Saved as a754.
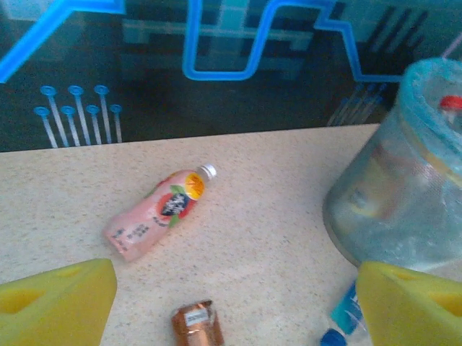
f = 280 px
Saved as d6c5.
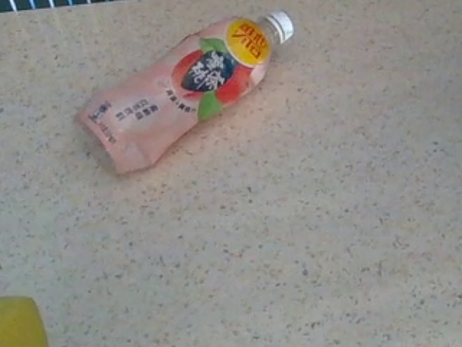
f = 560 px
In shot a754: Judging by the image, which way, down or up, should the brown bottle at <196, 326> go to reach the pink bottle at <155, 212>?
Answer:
Up
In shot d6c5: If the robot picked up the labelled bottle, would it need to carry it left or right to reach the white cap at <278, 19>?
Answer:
Right
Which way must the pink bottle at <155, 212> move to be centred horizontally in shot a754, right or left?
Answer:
Right
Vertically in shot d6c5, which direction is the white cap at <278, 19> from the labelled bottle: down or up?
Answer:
Up
